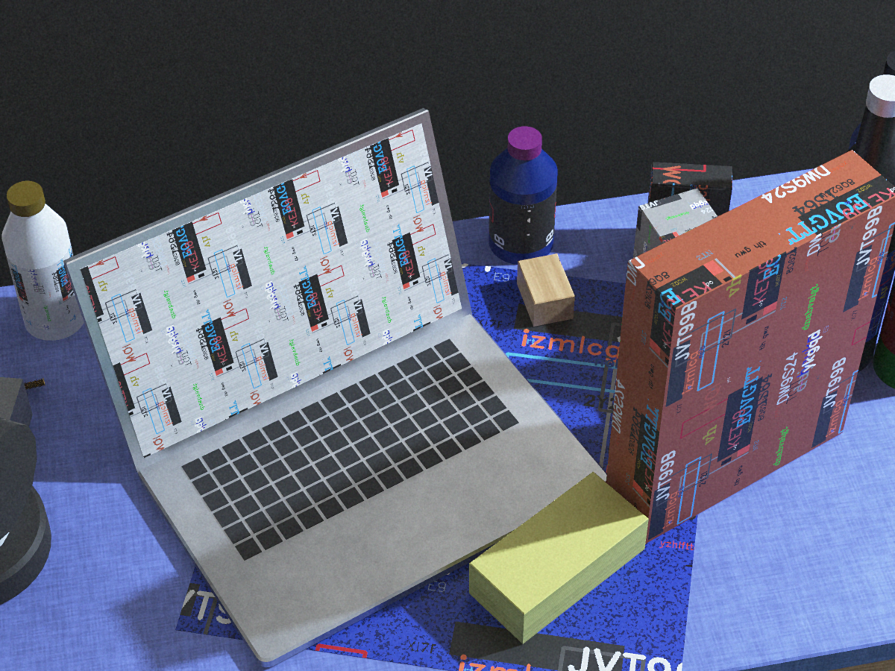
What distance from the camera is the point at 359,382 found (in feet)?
5.327

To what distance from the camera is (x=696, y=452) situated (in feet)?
4.823

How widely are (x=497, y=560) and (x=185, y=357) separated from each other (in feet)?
1.015

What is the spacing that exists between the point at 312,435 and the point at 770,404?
1.258ft

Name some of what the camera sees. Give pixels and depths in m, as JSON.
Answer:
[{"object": "box", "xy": [557, 556], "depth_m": 1.466}]

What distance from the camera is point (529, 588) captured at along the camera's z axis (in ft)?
4.746

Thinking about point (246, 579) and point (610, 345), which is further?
point (610, 345)

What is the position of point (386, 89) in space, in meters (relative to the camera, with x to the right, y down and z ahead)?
(-0.066, -0.266, 2.026)

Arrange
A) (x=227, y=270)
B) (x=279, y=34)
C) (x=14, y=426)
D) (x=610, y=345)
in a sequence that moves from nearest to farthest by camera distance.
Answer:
(x=14, y=426), (x=227, y=270), (x=610, y=345), (x=279, y=34)

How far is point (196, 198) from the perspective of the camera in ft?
6.863

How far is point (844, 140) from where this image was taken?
2.229 m

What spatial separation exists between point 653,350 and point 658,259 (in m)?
0.070

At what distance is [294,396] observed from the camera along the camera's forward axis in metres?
1.613

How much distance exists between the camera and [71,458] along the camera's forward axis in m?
1.586

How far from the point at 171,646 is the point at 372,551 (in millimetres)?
175

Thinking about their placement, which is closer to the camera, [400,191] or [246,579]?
[246,579]

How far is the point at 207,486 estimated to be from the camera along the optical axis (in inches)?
61.02

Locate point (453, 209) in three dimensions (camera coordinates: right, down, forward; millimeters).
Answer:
(7, -147, 2185)
